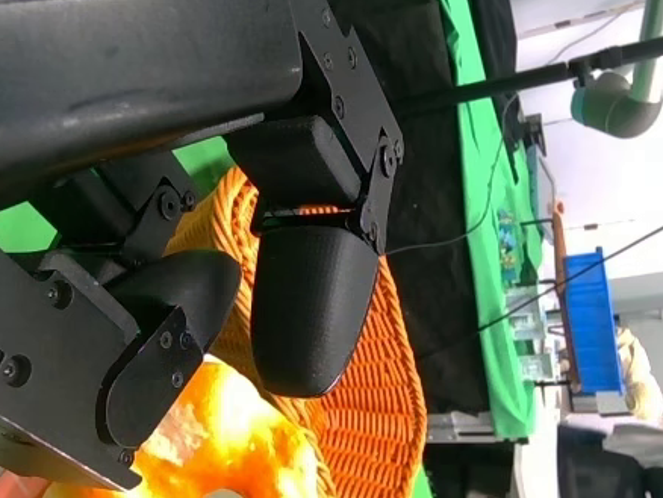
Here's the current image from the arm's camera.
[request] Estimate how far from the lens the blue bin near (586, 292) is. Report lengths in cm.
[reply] about 107.4 centimeters
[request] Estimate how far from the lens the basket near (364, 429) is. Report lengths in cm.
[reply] about 51.2 centimeters
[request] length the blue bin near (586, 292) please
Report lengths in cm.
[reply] about 25.7 centimeters
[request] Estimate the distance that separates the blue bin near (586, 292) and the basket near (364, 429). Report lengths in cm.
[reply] about 72.5 centimeters
